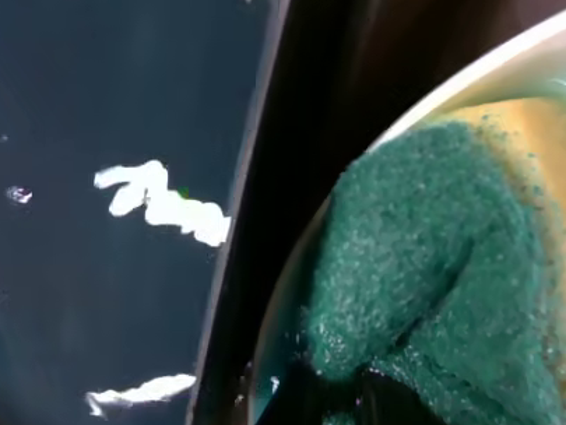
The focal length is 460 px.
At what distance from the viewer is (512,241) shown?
0.246 ft

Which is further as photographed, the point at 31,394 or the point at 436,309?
the point at 31,394

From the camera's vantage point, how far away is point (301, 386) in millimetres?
73

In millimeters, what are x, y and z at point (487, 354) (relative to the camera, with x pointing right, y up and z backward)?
(36, -25, -77)

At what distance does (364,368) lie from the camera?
8.2 cm

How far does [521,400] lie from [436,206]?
0.123 ft

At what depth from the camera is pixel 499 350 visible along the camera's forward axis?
0.250 feet

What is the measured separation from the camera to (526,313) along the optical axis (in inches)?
2.93

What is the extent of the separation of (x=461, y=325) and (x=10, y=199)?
13.3cm

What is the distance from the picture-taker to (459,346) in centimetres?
7.9

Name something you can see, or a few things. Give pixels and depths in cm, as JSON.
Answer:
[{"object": "sponge", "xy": [457, 273], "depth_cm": 8.0}]

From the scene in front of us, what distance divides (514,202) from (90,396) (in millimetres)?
147

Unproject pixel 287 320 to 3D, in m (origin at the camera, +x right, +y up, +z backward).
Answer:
(0.001, -0.022, -0.093)

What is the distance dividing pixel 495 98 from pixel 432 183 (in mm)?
20

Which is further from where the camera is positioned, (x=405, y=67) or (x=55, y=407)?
(x=55, y=407)

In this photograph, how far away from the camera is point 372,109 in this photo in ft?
0.315

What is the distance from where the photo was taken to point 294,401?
0.069 metres
